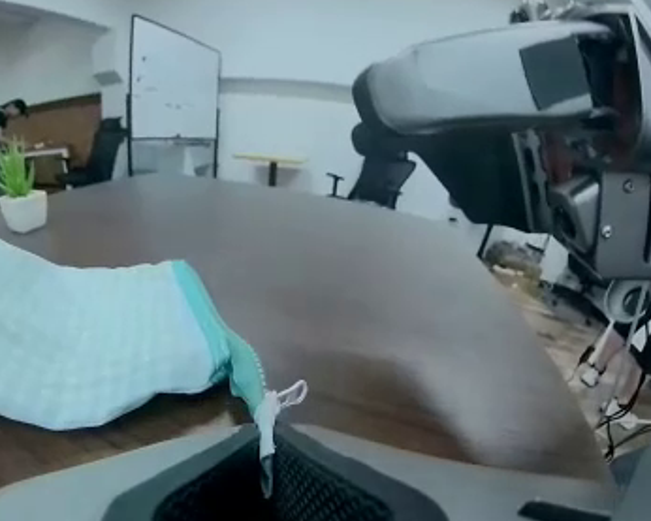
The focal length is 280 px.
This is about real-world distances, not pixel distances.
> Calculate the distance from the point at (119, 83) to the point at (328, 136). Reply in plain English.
Straight line: 250 cm.
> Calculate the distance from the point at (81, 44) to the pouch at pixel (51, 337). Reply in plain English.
Straight line: 452 cm.
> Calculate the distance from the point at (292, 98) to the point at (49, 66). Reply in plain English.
Straight line: 347 cm.
